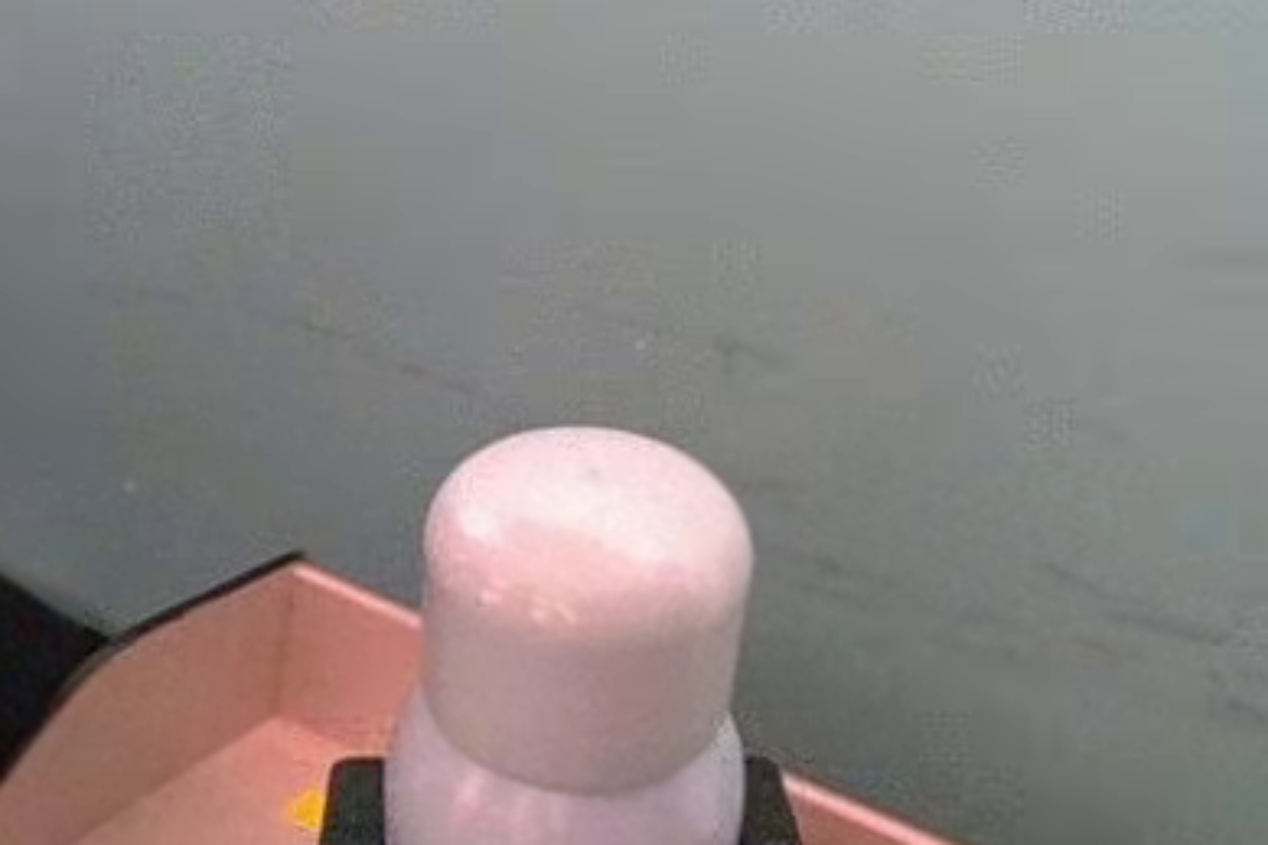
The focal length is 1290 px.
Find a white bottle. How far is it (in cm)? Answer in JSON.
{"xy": [562, 771], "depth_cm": 12.6}
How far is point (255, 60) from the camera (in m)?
0.481
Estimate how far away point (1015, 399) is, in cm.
34.8
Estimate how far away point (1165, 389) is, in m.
0.326
